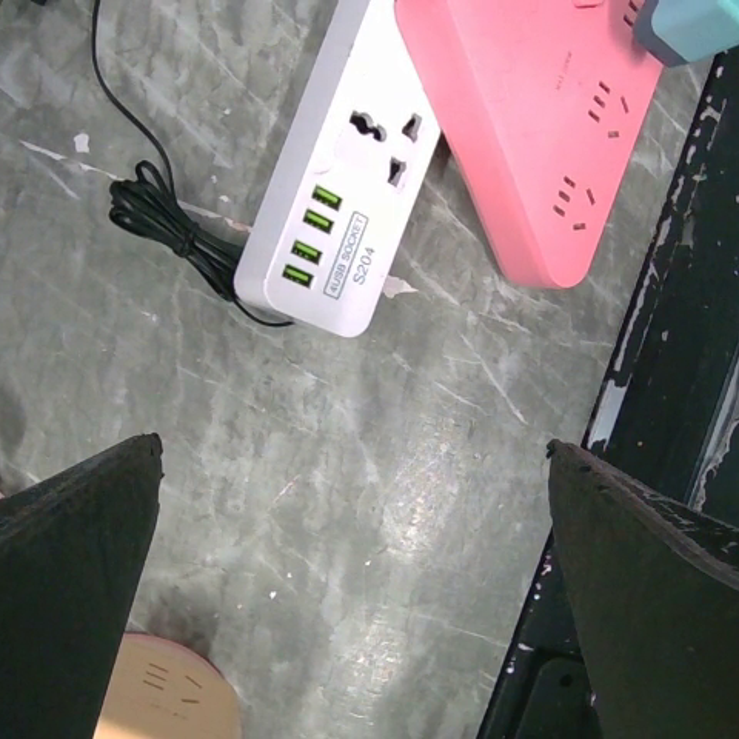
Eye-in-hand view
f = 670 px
If you push the pink triangular power strip at (x=538, y=76) sideways from its right side, as seen from the camera, does it move away from the gripper or toward the gripper?
toward the gripper
Would light from a torch held at the white power strip at (x=361, y=137) have to travel left or right across the picture to reach the pink triangular power strip at (x=538, y=76)?
right
